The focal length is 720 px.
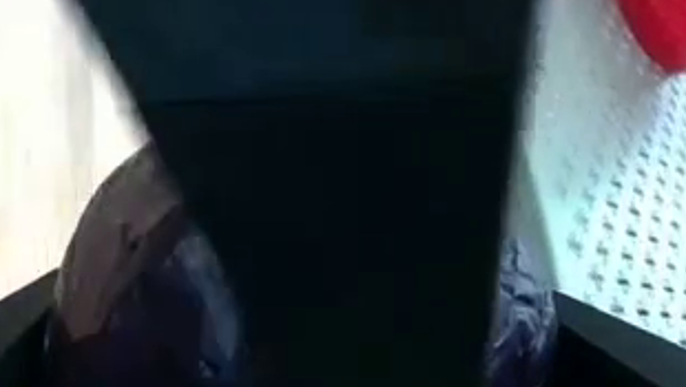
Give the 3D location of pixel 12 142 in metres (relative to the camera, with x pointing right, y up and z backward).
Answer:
(-0.112, 0.017, -0.228)

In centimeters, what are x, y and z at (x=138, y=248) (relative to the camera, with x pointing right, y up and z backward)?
(-2.0, -0.6, -6.9)

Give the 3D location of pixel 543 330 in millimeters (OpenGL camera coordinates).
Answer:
(21, -15, -81)

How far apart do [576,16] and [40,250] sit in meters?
0.197

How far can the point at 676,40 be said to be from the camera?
0.286m

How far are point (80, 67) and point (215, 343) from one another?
0.220 metres

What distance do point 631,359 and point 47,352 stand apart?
6.4 centimetres

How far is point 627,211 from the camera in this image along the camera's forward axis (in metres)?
0.233

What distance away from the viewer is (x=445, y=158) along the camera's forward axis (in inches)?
1.87

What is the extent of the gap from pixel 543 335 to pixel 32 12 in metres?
0.231

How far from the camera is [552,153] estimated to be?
205 millimetres

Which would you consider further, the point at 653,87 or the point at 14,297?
the point at 653,87

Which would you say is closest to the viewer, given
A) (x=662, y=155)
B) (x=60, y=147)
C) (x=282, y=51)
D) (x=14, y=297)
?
(x=282, y=51)

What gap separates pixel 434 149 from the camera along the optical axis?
47 millimetres

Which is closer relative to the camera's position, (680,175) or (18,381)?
(18,381)

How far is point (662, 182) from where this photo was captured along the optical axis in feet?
0.872

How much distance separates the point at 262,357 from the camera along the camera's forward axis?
0.062 meters

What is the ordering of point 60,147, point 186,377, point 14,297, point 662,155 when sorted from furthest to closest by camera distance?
point 662,155 → point 60,147 → point 14,297 → point 186,377

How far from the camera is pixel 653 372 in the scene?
79mm

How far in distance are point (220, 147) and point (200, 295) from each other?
23mm

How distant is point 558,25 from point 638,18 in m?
0.063

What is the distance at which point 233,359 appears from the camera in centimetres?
6.5

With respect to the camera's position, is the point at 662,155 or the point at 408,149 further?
the point at 662,155
